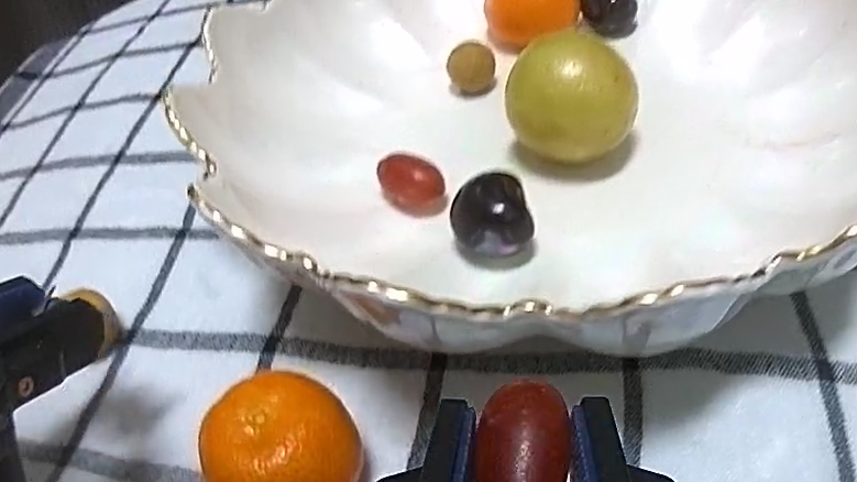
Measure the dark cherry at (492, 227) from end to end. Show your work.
True span: about 2.7 cm
Endpoints: (477, 176), (502, 257)
Span in pixels = sqrt((502 - 477)^2 + (257 - 176)^2) = 85 px
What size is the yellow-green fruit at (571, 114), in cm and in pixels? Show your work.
True span: about 4.8 cm
Endpoints: (571, 30), (571, 163)
Span in pixels = 163 - 30 = 133 px
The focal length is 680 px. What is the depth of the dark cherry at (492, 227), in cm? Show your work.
Distance from the camera = focal length * true span / span in pixels = 680 * 2.7 / 85 = 21.6 cm
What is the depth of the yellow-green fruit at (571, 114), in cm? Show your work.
Distance from the camera = focal length * true span / span in pixels = 680 * 4.8 / 133 = 24.5 cm
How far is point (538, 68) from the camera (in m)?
0.230
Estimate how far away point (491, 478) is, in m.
0.113
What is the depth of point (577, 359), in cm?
20.4
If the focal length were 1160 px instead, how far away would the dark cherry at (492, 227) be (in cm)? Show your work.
Distance from the camera = focal length * true span / span in pixels = 1160 * 2.7 / 85 = 36.8 cm
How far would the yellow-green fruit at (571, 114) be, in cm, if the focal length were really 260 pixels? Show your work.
Distance from the camera = focal length * true span / span in pixels = 260 * 4.8 / 133 = 9.4 cm
